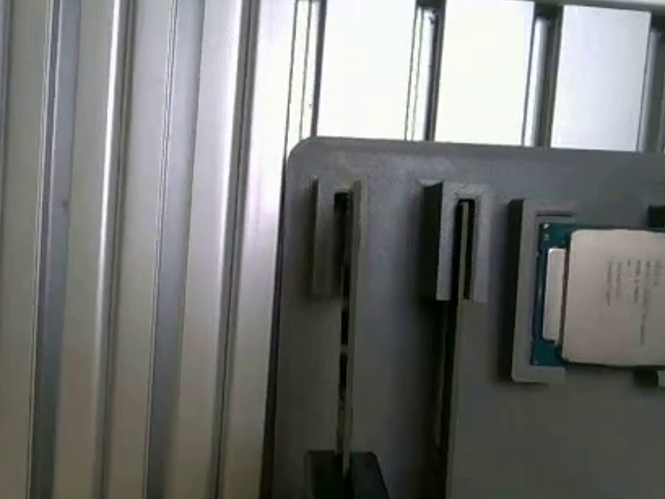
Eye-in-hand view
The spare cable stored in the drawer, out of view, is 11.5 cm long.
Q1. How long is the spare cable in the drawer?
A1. The spare cable is 11.5 cm long.

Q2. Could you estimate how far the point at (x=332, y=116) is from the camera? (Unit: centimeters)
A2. approx. 21.6 cm

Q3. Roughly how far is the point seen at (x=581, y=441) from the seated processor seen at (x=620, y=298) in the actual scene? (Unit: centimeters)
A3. approx. 5.1 cm

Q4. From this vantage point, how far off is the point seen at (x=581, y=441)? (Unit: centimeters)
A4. approx. 21.5 cm

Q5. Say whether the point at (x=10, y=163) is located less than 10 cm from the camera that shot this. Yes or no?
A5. no

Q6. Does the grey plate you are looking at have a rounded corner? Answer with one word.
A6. Yes

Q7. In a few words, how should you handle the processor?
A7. Gently, by its edges

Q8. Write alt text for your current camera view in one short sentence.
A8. A processor sits in a dark grey holder plate resting on a ribbed metal surface.

